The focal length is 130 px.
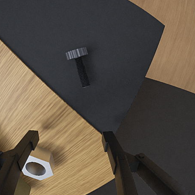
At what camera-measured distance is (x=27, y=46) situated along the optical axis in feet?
0.341

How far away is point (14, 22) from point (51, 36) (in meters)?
0.044

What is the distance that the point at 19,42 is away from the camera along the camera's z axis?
10.1 cm

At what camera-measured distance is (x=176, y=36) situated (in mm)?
1104

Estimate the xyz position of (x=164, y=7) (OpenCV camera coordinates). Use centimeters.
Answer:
(72.3, -91.9, 99.2)

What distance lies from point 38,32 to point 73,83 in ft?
0.204

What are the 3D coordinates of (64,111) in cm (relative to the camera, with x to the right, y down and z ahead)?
(-3.3, 1.4, 12.6)

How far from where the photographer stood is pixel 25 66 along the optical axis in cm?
10.6

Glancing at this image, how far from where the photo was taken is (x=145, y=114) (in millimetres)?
626

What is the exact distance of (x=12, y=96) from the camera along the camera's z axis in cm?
11.2

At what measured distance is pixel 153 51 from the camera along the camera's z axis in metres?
0.129

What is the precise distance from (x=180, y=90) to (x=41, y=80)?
53.3 centimetres

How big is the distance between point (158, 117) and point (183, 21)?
1.315 m

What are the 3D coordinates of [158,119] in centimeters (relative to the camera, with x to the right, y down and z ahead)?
(27.5, 9.5, 53.3)

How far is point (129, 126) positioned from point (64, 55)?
676 millimetres

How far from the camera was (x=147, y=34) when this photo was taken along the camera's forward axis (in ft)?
0.402

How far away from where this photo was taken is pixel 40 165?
0.139 m

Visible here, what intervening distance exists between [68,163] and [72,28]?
0.157 metres
